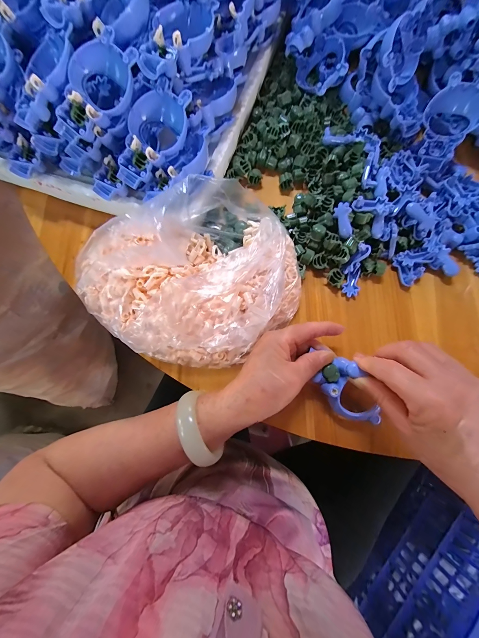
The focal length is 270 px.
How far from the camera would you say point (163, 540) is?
195 mm

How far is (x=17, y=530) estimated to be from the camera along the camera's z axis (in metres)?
0.19

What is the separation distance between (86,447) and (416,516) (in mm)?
1007

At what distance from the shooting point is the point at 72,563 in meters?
0.17

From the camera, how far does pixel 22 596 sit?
151mm

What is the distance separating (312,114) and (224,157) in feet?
0.44

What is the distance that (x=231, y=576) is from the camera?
0.20 metres

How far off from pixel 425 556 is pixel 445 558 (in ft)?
0.19

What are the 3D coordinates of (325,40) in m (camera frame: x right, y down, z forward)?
(0.110, -0.359, 0.342)

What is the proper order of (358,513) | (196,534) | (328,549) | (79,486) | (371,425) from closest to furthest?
1. (196,534)
2. (79,486)
3. (371,425)
4. (328,549)
5. (358,513)

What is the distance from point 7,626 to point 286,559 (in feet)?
0.61

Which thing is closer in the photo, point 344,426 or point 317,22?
point 344,426

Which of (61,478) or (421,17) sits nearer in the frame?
(61,478)

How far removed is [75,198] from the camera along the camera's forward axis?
0.31 metres

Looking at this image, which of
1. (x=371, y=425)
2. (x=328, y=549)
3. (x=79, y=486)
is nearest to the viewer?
(x=79, y=486)

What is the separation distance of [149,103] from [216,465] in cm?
43.0

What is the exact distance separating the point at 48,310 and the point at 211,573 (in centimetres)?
63.6

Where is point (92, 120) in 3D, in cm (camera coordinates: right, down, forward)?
(-14.3, -19.3, 25.9)

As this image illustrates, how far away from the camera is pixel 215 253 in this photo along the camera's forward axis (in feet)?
0.98

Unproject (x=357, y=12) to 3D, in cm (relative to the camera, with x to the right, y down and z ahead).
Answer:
(15.8, -40.9, 35.5)

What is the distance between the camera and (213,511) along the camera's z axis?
0.758 ft

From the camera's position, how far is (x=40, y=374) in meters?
0.76

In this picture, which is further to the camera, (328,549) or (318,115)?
(328,549)
